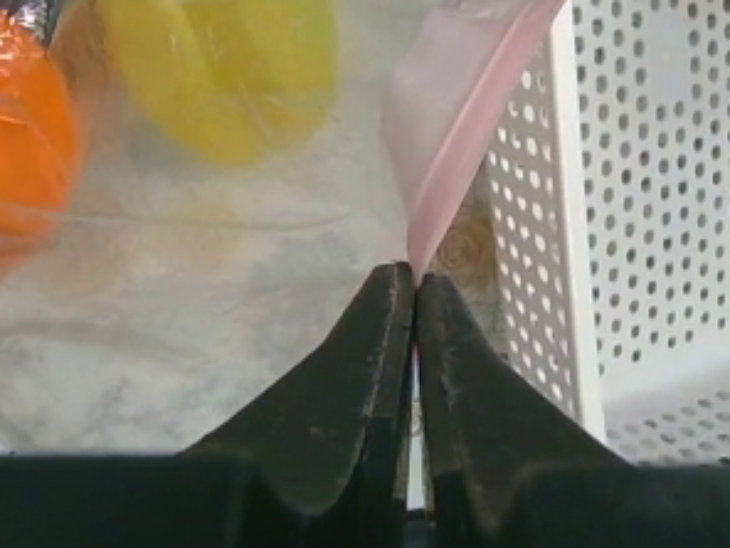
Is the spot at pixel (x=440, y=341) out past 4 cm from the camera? Yes.
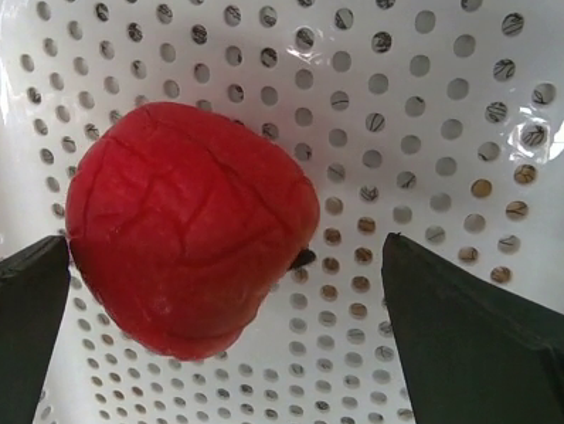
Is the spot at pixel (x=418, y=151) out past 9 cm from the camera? Yes.
